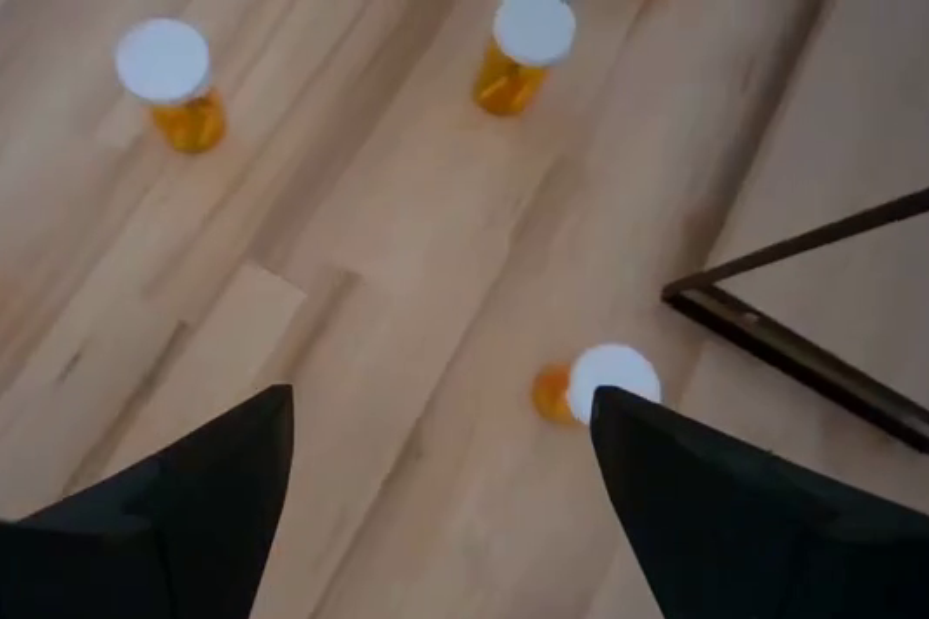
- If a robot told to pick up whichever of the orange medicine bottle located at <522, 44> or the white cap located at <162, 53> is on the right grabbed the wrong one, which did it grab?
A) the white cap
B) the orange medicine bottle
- A) the white cap
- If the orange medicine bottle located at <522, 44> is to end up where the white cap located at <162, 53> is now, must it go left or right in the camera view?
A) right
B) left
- B) left
